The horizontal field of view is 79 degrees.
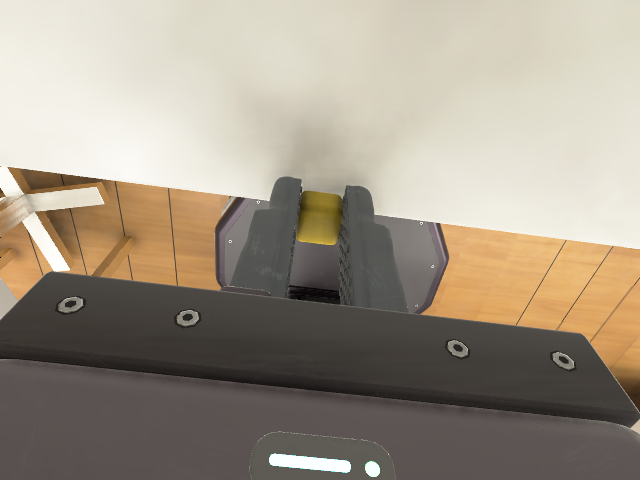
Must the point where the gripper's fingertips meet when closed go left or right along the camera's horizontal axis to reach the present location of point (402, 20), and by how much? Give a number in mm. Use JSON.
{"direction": "right", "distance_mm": 30}

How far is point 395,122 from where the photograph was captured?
0.532 ft

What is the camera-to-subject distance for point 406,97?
15.6 centimetres

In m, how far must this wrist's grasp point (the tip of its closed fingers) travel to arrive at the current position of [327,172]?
0.02

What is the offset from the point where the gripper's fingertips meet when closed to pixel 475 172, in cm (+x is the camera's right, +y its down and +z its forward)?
(6.9, -1.4, 1.1)

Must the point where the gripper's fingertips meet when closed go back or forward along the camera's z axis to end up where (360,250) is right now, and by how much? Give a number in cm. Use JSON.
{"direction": "back", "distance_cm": 4.4}

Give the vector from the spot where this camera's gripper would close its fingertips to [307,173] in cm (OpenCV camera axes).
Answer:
(-0.6, -1.4, 1.3)

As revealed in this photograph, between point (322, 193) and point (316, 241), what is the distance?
0.066 feet

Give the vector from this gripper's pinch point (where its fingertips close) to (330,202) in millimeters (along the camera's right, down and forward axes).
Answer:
(4, 1, -8)

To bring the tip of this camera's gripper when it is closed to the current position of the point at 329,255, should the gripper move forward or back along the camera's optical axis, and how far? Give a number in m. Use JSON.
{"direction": "forward", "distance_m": 0.667}

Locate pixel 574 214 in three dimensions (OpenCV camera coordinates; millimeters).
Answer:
(121, -12, 184)

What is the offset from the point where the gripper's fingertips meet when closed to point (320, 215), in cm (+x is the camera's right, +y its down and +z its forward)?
(0.0, 0.6, -1.1)

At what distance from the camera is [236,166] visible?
175 millimetres

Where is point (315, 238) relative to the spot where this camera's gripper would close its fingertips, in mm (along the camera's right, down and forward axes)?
(-2, 15, -5)

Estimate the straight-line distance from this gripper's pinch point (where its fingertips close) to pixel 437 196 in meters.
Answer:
0.06

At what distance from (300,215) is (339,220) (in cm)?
1.6

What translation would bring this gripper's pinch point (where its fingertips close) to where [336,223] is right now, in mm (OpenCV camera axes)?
(6, 9, -9)

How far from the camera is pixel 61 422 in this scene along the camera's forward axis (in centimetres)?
5.2

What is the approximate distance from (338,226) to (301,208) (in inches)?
0.66

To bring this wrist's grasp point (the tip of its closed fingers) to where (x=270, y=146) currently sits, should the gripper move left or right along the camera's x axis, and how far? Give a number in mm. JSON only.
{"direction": "left", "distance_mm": 22}
